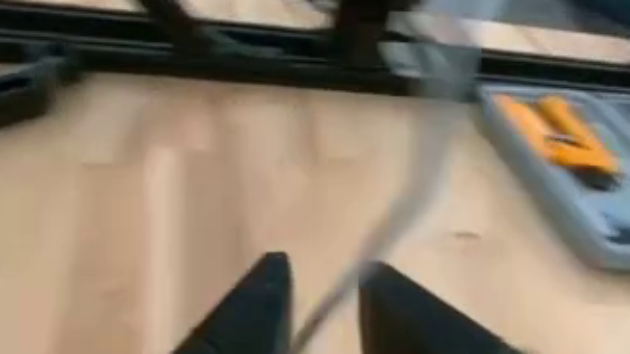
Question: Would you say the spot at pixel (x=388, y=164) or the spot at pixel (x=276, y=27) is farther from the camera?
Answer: the spot at pixel (x=276, y=27)

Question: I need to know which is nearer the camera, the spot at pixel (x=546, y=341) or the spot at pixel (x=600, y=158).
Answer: the spot at pixel (x=546, y=341)

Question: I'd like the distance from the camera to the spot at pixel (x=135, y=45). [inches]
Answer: 19.5 inches

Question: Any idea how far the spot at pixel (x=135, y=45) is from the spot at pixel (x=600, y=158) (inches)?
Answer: 14.9 inches

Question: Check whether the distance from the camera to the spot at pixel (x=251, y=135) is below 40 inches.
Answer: yes

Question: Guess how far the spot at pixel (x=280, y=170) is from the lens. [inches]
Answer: 17.3 inches

